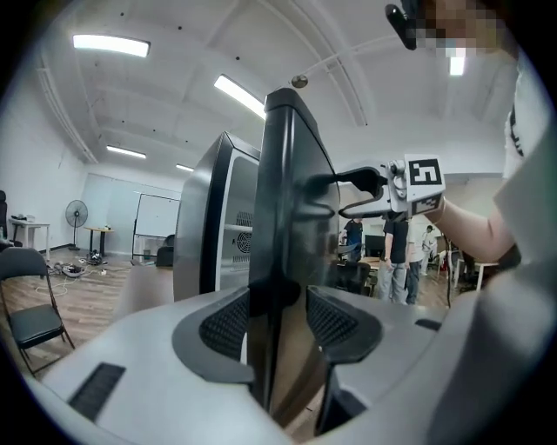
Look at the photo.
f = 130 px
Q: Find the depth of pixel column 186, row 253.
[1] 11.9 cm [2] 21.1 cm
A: [2] 21.1 cm
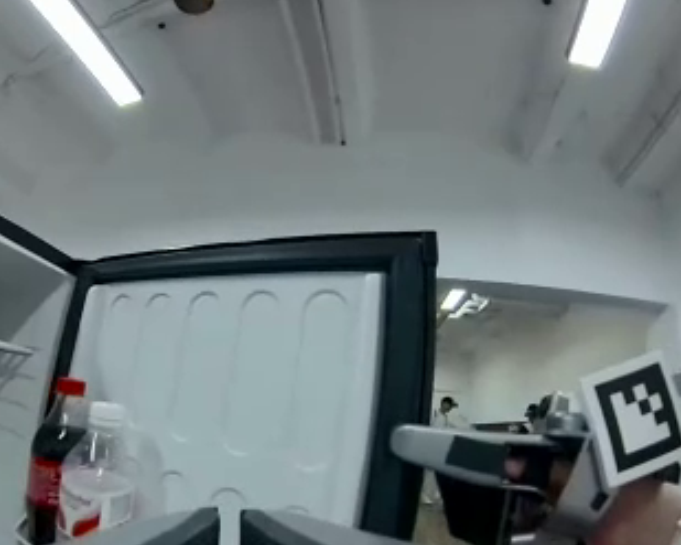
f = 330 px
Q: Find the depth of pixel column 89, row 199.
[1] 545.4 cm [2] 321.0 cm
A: [2] 321.0 cm
